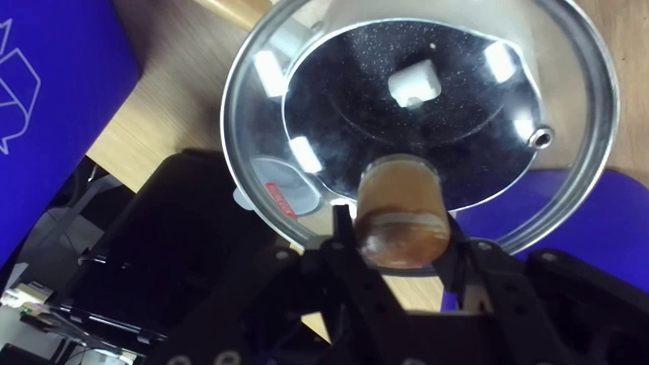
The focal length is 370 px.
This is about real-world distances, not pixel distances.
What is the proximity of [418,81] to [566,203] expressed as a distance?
0.093 meters

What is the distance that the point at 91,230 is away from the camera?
241.2 cm

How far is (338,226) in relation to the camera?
0.144 m

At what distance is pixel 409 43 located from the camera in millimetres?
143

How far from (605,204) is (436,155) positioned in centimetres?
20.4

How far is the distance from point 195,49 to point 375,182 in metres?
0.261

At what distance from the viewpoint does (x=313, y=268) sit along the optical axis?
121 millimetres

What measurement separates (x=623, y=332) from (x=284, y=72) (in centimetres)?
14.5

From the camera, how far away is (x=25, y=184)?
264 millimetres

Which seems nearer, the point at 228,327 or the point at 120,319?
the point at 228,327

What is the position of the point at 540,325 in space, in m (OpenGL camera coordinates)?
(0.047, -0.031, -0.081)

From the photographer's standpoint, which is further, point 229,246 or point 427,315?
point 229,246

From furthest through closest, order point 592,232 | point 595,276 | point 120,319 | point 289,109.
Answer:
point 120,319 → point 592,232 → point 289,109 → point 595,276

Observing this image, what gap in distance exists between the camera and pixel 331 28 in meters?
0.144

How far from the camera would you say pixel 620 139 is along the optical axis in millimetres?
293

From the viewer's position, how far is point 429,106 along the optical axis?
160 millimetres

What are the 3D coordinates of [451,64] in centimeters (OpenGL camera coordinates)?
(5.0, 4.7, -14.7)

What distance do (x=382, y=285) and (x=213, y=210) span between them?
31.4 cm

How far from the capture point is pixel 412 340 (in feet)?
0.246

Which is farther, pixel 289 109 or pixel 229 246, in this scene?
pixel 229 246

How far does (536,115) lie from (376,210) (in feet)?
0.260

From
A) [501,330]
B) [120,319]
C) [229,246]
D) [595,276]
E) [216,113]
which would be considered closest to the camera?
[501,330]

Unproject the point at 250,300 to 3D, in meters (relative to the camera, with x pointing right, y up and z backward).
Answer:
(-0.019, -0.030, -0.096)
